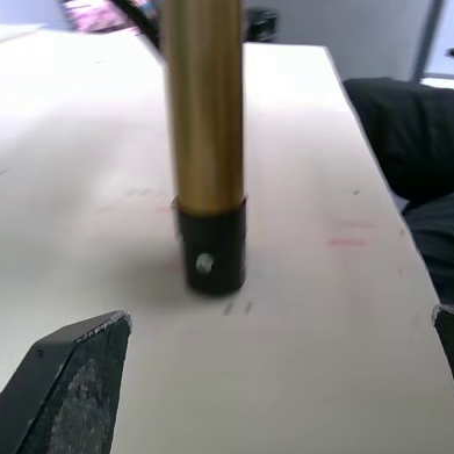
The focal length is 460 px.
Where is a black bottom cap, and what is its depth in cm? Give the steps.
Position in the image: (211, 238)
Opposite edges: (182, 249), (243, 248)
Span in pixels = √((243 − 182)² + (249 − 248)²) = 61 px
True span ≈ 2.6 cm
Depth = focal length × true span ÷ span in pixels = 460 × 2.6 ÷ 61 = 19.6 cm
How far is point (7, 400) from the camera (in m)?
0.062
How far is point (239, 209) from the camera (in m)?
0.184
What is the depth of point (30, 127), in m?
0.341
